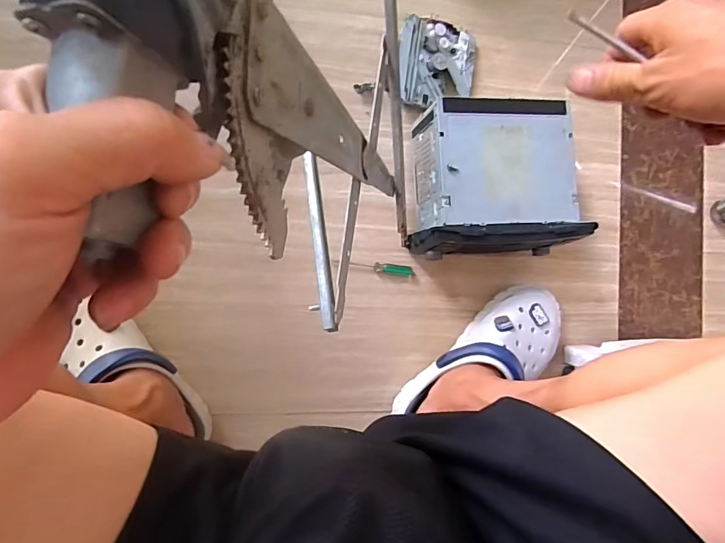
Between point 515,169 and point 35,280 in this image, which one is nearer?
point 35,280

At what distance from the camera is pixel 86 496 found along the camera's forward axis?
10.28 inches

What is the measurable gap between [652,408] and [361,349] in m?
0.362

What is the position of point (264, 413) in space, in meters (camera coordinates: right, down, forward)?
(-0.129, 0.184, 0.598)

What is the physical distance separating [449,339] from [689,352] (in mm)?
328

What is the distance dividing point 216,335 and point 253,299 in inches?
2.54

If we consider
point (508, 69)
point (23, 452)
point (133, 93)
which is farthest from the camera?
point (508, 69)

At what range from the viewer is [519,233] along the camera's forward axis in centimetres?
53.7

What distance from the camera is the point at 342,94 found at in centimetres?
60.2

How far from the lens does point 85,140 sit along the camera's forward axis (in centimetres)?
10.5

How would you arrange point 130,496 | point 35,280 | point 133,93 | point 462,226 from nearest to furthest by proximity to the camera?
1. point 35,280
2. point 133,93
3. point 130,496
4. point 462,226

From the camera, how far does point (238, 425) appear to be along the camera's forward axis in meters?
0.589

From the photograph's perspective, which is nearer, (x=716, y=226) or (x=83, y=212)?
(x=83, y=212)

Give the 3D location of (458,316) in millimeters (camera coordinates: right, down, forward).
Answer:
(134, 62, 647)

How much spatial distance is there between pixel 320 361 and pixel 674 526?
0.405 meters

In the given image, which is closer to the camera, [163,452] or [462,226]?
[163,452]

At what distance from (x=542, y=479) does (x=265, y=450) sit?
0.716ft

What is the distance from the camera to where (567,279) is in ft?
2.243

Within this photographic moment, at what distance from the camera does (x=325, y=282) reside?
38.5 centimetres

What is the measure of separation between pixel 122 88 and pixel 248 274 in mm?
465

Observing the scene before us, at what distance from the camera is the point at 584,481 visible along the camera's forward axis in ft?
1.077

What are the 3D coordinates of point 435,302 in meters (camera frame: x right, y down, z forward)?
(0.100, 0.042, 0.640)

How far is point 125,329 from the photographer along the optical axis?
511mm
